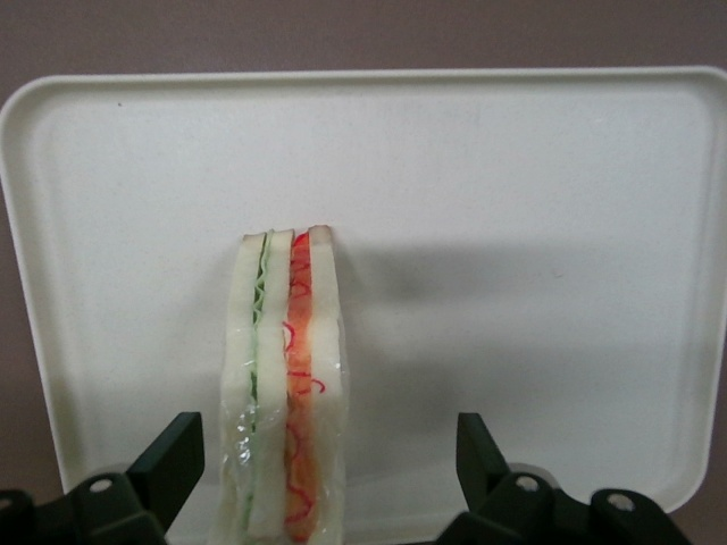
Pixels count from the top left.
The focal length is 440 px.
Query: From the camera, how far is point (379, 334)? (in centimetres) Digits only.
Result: 24.7
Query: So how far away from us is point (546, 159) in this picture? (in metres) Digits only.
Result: 0.236
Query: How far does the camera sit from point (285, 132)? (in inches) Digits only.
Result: 8.7
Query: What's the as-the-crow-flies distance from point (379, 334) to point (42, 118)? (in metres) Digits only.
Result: 0.199
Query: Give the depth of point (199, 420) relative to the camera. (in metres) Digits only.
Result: 0.150
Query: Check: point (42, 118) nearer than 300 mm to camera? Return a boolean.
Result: true
